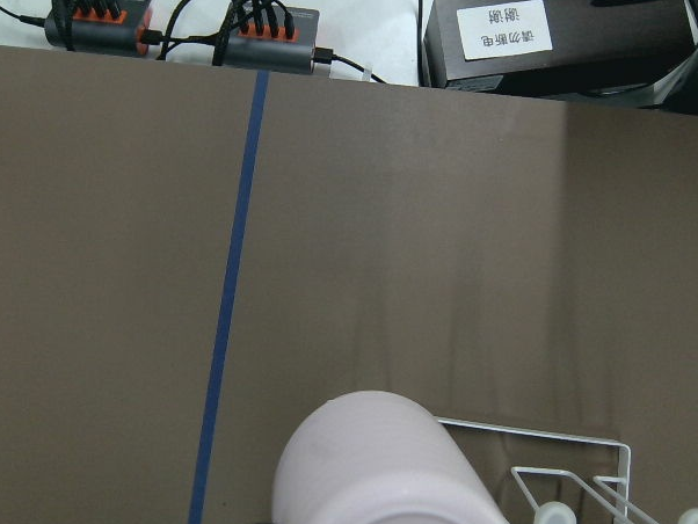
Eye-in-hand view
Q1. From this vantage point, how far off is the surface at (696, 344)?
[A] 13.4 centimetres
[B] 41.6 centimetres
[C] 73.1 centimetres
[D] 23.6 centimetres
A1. B

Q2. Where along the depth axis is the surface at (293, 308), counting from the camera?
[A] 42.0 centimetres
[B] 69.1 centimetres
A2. A

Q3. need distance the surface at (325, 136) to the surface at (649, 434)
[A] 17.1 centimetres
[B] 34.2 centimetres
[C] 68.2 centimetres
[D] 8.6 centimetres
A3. B

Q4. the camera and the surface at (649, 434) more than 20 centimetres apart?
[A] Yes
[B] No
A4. A

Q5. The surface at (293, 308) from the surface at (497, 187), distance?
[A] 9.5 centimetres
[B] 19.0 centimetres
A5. B

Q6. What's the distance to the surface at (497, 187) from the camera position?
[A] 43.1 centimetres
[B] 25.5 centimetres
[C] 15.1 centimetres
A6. A

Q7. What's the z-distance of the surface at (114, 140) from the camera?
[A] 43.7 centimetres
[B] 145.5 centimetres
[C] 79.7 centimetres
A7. A

